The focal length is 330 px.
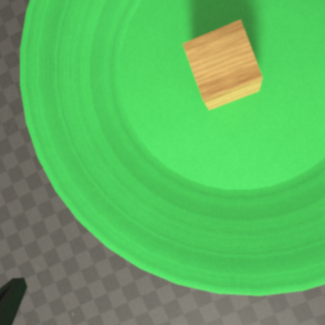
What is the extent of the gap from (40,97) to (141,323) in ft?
0.515

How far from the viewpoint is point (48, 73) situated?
208mm

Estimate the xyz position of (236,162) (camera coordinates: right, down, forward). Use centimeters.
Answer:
(4.5, 0.0, 19.6)

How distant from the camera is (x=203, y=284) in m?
0.180

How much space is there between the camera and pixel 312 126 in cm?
18.5

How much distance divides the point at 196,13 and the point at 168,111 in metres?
0.064

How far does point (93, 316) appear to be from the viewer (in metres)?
0.223

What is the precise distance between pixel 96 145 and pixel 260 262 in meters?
0.120

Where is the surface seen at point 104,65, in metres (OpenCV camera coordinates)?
(-0.037, -0.062, 0.213)

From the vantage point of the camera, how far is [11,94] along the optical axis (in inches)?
9.32

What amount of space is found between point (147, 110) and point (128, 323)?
0.139m

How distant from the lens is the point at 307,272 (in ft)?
0.553

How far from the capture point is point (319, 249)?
17.0cm

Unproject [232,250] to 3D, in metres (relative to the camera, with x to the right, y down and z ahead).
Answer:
(0.040, 0.050, 0.184)

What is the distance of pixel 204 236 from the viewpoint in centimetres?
19.0

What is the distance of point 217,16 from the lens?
198 mm
